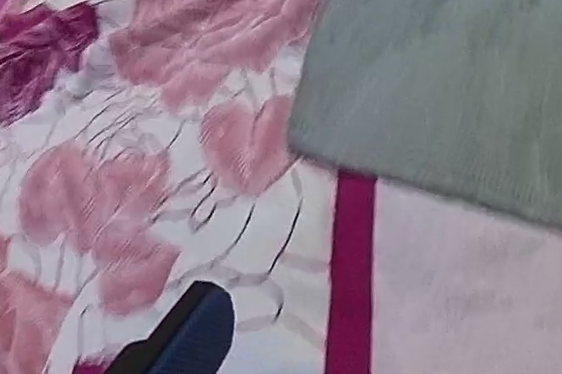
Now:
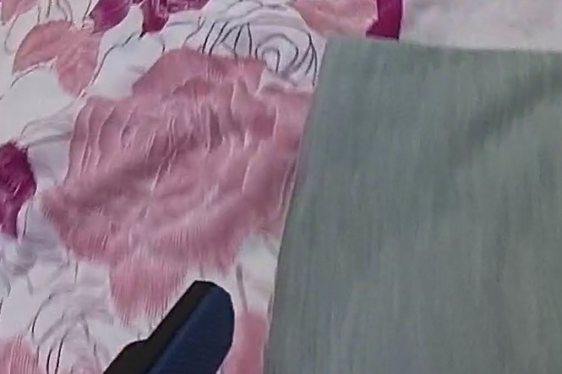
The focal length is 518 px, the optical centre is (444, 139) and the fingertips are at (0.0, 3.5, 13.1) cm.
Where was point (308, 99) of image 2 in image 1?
out of view
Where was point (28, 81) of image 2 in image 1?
out of view
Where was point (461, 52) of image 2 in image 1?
out of view
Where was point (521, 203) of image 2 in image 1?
[488, 25]
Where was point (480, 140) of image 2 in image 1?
out of view
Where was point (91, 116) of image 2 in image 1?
out of view
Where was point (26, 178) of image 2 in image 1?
[91, 31]
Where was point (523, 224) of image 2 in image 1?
[490, 36]
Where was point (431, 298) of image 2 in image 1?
[421, 80]
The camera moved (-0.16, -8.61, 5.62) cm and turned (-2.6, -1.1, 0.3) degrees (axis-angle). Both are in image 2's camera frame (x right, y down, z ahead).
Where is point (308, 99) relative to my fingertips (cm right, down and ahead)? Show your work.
In image 1: out of view, so can't triangulate
Depth by eye: about 19.6 cm
Right of the camera: about -5.3 cm
Down from the camera: about -1.6 cm
From the fingertips = (right, down, depth) - fingertips = (-5.3, -1.6, 19.6) - (0.0, 3.5, 13.1) = (-5.3, -5.1, 6.5) cm
If I closed now, would that point be between the fingertips? no
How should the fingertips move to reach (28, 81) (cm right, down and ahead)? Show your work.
In image 1: out of view, so can't triangulate
Depth by eye: about 19.7 cm
Right of the camera: about -20.9 cm
Down from the camera: about -2.9 cm
From the fingertips = (right, down, depth) - fingertips = (-20.9, -2.9, 19.7) - (0.0, 3.5, 13.1) = (-20.9, -6.4, 6.6) cm
If I closed now, would that point be between the fingertips? no
